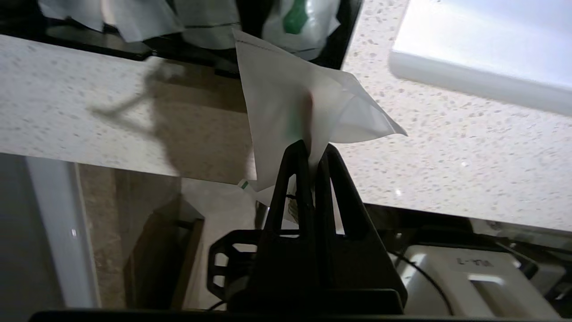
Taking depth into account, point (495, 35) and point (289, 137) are 21.1 cm apart.
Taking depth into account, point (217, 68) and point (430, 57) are 16.9 cm apart.
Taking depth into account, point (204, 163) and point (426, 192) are 22.6 cm apart.
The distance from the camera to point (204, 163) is 26.5 cm.
